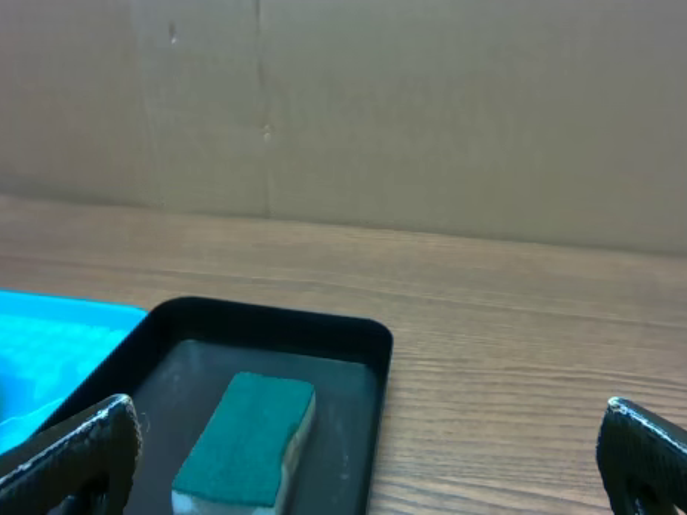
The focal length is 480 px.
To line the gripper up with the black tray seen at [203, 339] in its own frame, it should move 0.14 m left and 0.16 m down.
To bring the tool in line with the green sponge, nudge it left.
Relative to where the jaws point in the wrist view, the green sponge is 0.14 m down.
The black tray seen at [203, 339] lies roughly 0.33 m from the fingertips.
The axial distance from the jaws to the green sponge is 0.11 m.
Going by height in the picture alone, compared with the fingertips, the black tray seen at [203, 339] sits higher.
